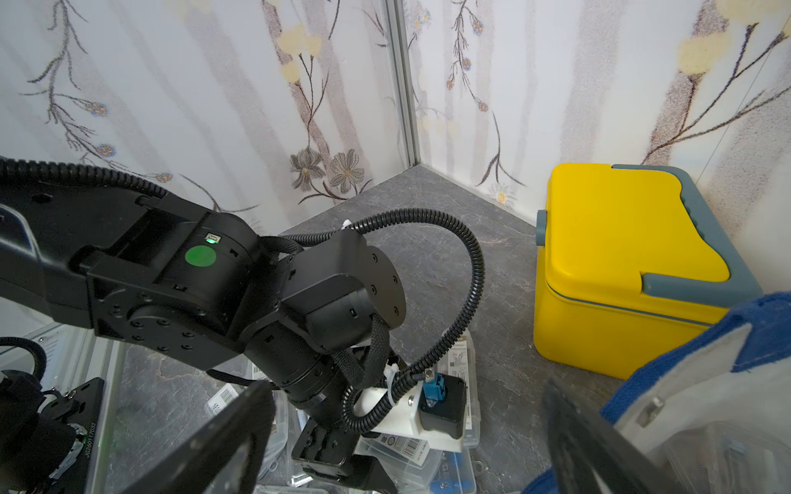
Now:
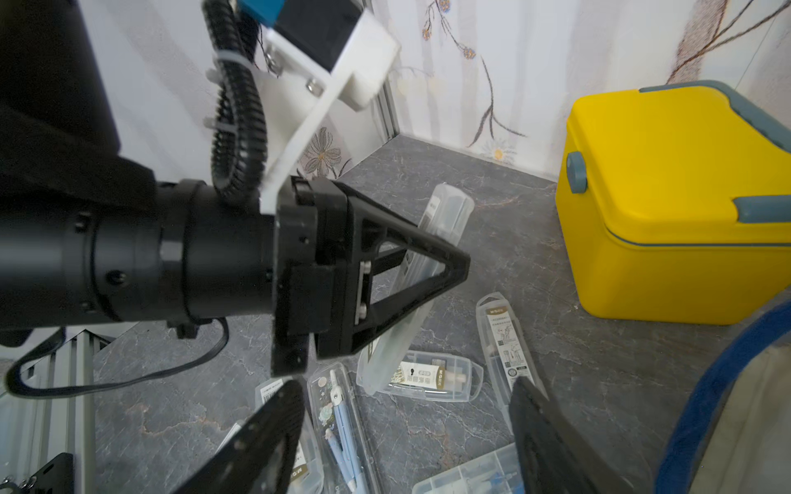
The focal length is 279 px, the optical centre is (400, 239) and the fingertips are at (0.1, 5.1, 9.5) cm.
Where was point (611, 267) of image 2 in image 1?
[550, 314]
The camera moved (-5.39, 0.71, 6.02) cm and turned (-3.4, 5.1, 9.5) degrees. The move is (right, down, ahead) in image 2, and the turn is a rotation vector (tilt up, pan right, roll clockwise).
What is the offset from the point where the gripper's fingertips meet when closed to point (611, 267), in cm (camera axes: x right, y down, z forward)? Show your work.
Match in image 1: (550, 314)
Lens distortion: small
Corrected for the turn = (550, 314) rotated by (3.4, -5.1, -9.5) degrees = (526, 271)
Shift in x = 526 - 611 = -85 px
Pixels from centre = 526 - 400 = 126 px
Depth = (focal length * move right - pixels from centre * move ahead) / shift = (279 * (-5.39) - 126 * 6.02) / (-85) = (-1503.81 - 758.52) / (-85) = -2262.33 / (-85) = 26.6 cm
Right of the camera ~ 20.1 cm
Down from the camera ~ 2.5 cm
Offset = (right, down, depth) - fingertips = (20.1, 2.5, 26.6) - (0.1, 5.1, 9.5) = (20.0, -2.6, 17.1) cm
Is that point where the fingertips would close? no
